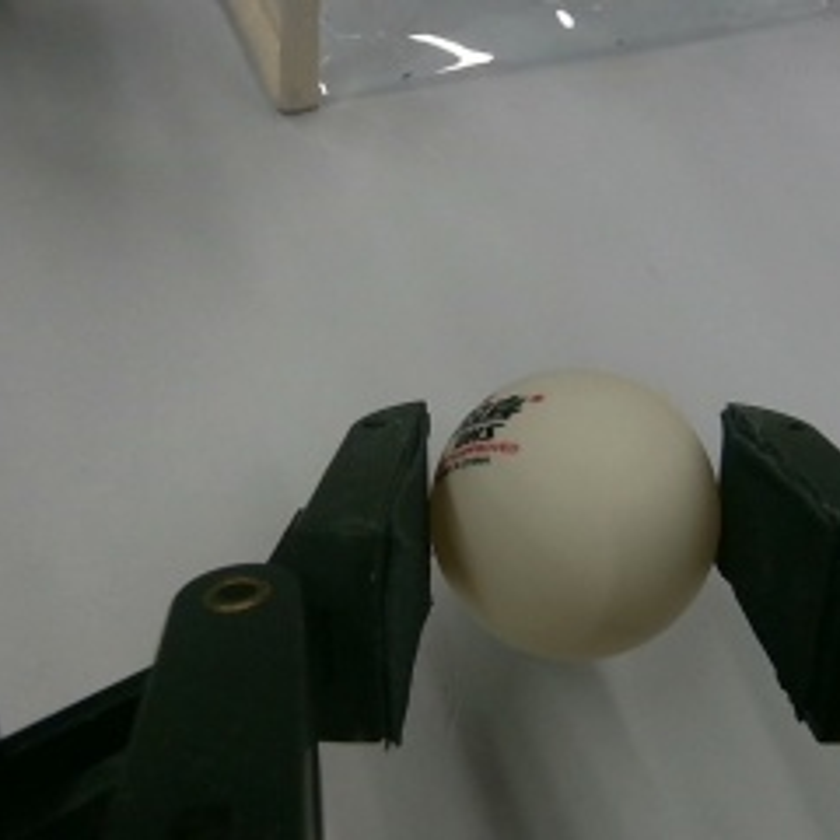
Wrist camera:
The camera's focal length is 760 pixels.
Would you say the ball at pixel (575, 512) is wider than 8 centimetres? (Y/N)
N
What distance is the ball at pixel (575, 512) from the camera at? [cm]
7.5 centimetres
